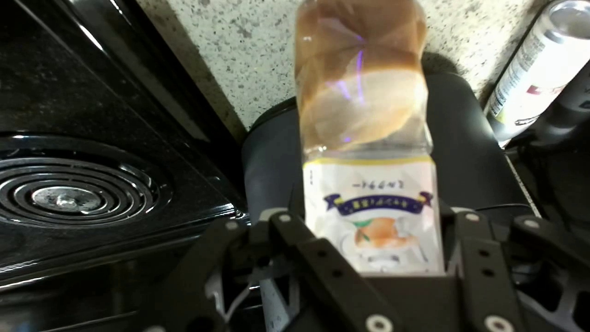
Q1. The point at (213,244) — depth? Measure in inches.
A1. Around 4.2 inches.

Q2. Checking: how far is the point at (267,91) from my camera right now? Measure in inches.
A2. Around 12.8 inches.

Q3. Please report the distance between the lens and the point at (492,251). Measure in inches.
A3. Around 3.9 inches.

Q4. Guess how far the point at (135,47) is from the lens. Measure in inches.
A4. Around 8.9 inches.

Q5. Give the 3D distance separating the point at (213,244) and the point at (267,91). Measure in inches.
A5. Around 9.3 inches.

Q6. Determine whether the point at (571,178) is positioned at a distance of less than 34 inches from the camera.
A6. Yep.

